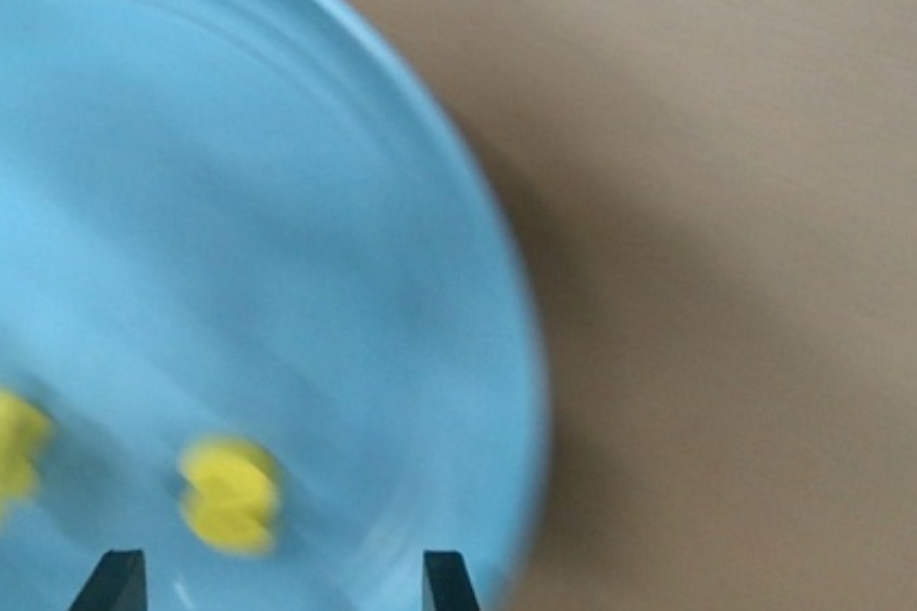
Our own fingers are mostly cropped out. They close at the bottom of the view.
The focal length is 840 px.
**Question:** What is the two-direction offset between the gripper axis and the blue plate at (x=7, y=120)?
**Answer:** 5.7 centimetres left, 9.3 centimetres up

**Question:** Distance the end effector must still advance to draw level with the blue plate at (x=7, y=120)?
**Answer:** About 1.7 centimetres

